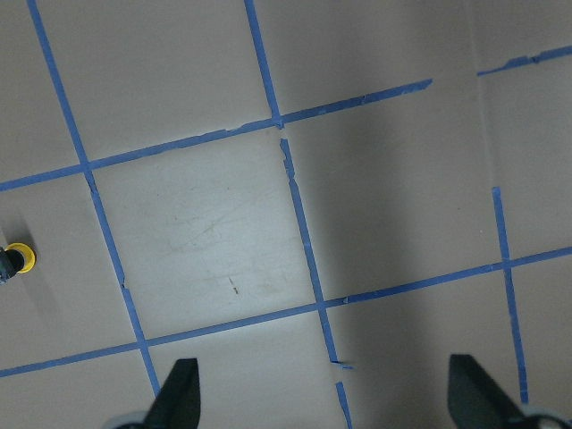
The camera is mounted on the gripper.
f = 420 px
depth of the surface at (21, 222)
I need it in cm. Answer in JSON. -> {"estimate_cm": 52.0}
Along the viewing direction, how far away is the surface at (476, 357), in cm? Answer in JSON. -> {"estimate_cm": 55.3}
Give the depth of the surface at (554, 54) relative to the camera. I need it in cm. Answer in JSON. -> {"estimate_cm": 47.4}
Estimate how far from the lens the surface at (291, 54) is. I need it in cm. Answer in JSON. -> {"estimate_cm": 47.7}
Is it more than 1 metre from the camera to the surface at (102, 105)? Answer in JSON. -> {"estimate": false}
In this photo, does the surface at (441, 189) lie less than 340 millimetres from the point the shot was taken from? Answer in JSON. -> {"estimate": false}
